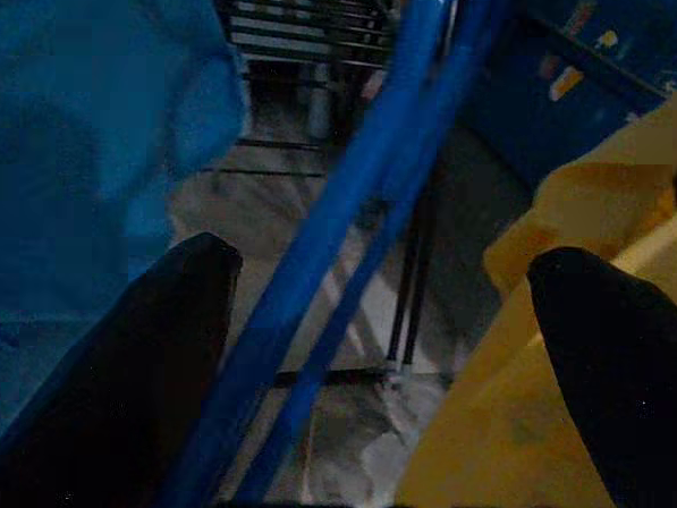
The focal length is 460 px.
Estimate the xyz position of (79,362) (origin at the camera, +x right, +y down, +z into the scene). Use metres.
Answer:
(-0.035, 0.015, 0.064)

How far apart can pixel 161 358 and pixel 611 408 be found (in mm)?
72

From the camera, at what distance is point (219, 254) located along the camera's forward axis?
95 millimetres

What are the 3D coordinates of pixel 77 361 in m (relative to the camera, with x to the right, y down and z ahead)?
(-0.036, 0.015, 0.064)

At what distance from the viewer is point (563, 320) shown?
90 mm

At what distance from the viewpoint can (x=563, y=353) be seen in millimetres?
91

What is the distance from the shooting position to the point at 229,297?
0.10m

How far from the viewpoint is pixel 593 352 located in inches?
3.13

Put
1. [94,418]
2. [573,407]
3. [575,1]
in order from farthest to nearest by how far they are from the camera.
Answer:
[575,1], [573,407], [94,418]

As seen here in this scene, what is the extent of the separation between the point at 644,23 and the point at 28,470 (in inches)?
23.30

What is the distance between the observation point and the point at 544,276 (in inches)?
3.86

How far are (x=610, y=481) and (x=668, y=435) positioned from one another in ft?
0.06

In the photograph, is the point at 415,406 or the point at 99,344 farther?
the point at 415,406

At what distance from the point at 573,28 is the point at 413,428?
634mm

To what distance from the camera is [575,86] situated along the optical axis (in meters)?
0.54

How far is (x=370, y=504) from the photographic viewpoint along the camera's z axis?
692 mm

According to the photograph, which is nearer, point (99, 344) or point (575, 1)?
point (99, 344)

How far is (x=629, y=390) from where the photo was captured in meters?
0.07

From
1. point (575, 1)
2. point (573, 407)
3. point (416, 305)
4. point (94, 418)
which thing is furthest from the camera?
point (416, 305)

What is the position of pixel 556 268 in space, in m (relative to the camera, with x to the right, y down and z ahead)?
(0.045, 0.003, 0.095)

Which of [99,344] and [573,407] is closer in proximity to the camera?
[99,344]

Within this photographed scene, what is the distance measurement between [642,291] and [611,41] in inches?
21.20
